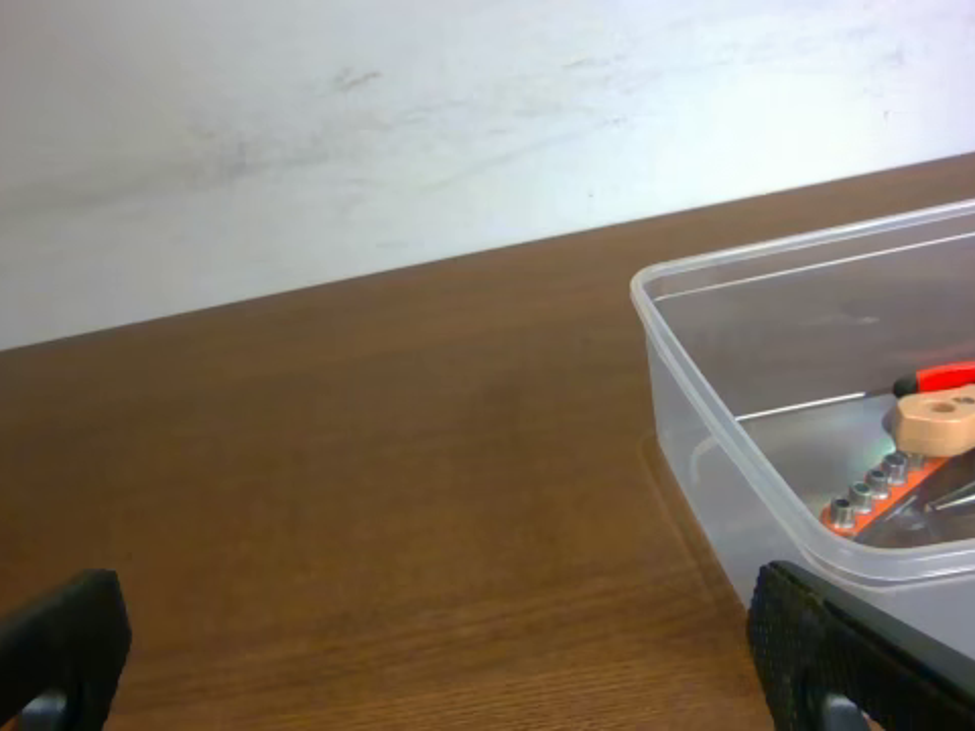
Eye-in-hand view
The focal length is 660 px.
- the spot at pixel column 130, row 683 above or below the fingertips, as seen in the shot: below
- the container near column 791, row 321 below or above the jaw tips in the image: above
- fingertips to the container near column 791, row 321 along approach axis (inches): 9.4
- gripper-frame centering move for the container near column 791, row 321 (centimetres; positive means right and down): [+17.7, +5.3]
